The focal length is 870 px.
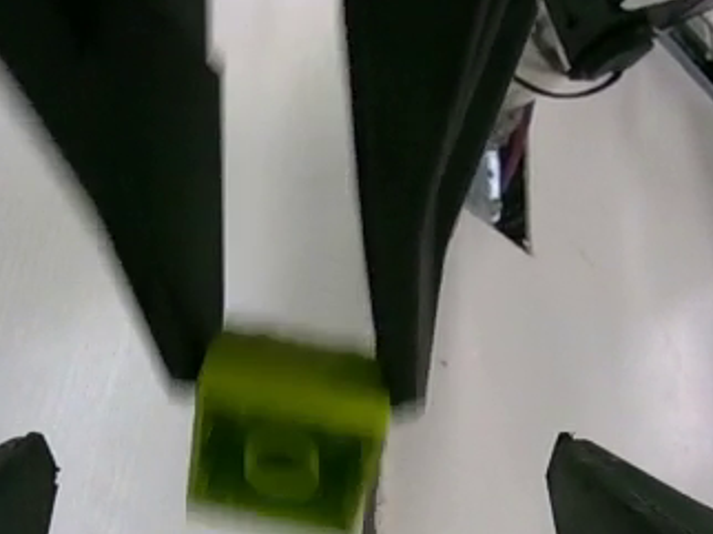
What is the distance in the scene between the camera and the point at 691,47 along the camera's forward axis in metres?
1.071

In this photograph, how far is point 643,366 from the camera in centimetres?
68.7

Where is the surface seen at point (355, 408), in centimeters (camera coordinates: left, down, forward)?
(0.0, 2.3, 13.7)

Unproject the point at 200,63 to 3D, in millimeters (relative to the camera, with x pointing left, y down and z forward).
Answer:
(28, -36, 157)

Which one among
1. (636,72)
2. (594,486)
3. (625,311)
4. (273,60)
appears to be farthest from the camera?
(636,72)

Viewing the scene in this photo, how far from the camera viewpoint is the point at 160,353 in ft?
0.470

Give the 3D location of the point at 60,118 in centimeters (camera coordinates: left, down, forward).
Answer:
(3.9, -2.0, 11.6)

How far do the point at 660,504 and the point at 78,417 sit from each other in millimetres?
277

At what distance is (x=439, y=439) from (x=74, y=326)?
0.218 metres

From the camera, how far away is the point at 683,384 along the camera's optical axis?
728 mm

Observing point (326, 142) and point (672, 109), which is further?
point (672, 109)

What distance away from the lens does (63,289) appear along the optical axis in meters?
0.356

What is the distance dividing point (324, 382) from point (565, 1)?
44.3 centimetres

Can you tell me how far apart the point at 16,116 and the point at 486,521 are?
0.320 m

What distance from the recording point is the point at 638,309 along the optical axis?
0.718 m

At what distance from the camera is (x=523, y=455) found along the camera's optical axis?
529 millimetres

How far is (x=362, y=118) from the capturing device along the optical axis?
0.368 feet

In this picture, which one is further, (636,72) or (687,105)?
(687,105)

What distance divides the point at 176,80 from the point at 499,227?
0.481 metres

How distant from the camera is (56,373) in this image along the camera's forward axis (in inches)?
13.37

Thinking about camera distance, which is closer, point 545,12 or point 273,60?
point 273,60

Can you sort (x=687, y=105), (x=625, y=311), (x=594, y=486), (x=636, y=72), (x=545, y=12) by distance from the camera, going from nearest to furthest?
(x=594, y=486), (x=545, y=12), (x=625, y=311), (x=636, y=72), (x=687, y=105)
